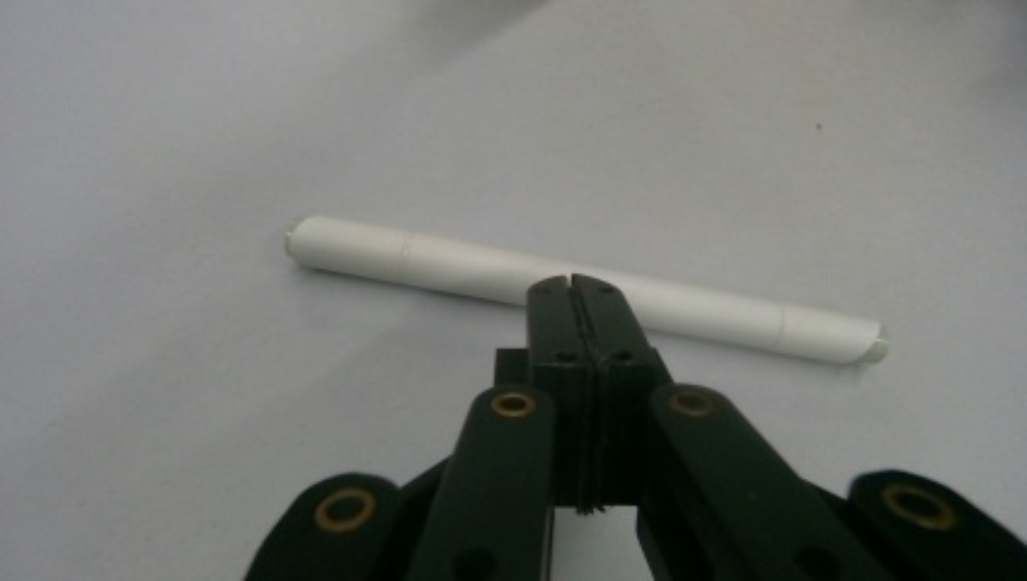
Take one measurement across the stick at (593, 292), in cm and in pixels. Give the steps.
Actual size ≈ 14.8 cm
Opposite edges: (286, 236), (887, 347)
Size in pixels = √((887 − 286)² + (347 − 236)²) = 611 px
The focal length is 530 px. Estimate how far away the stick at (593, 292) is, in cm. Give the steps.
Depth = focal length × actual size / size in pixels = 530 × 14.8 / 611 = 12.8 cm
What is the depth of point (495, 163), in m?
0.149
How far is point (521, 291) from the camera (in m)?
0.125
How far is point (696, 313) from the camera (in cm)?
12.5
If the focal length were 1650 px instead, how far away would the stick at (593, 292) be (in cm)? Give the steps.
Depth = focal length × actual size / size in pixels = 1650 × 14.8 / 611 = 40.0 cm
